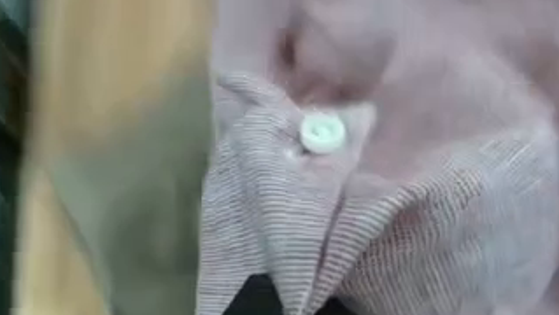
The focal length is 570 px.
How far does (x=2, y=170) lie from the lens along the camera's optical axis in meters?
0.337

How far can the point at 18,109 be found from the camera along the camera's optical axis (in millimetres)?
334

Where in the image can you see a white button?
[321, 133]

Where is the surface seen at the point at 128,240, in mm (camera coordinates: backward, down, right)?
(-284, 43, -78)

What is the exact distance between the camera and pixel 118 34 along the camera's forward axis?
0.388m

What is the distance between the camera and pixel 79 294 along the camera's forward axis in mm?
313

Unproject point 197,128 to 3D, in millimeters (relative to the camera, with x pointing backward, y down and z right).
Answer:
(-343, -17, -51)

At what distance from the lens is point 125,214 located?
11.34 inches

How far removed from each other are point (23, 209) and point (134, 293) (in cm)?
10.6

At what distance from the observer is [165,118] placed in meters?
0.352

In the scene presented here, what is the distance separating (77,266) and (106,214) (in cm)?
5.7

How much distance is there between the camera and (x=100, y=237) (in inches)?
10.99

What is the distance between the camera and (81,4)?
0.398m

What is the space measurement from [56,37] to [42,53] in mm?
15

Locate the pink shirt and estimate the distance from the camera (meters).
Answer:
(281, 245), 0.100 meters

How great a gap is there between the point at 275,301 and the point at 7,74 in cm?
28.6
